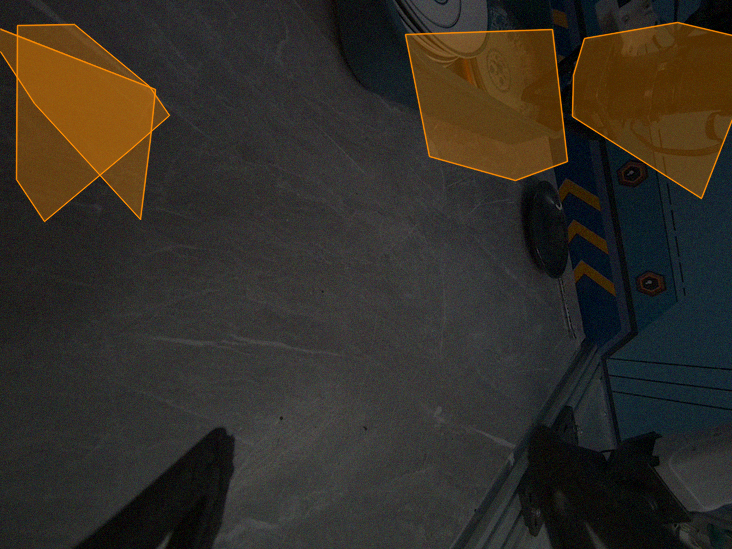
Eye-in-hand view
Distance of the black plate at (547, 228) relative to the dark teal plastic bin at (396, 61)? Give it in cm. ~40.4 centimetres
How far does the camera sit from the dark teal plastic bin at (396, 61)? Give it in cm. ~23.1 centimetres
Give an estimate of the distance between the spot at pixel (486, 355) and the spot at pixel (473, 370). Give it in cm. ~3.3 centimetres
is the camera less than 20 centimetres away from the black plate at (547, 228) nope
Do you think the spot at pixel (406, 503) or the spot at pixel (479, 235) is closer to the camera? the spot at pixel (406, 503)
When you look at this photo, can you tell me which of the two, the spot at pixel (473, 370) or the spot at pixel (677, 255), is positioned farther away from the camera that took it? the spot at pixel (677, 255)
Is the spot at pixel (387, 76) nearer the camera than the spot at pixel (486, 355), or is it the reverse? the spot at pixel (387, 76)
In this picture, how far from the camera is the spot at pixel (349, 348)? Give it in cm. ~24.8 centimetres
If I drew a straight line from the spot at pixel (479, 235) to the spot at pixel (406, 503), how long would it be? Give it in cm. ~28.2 centimetres
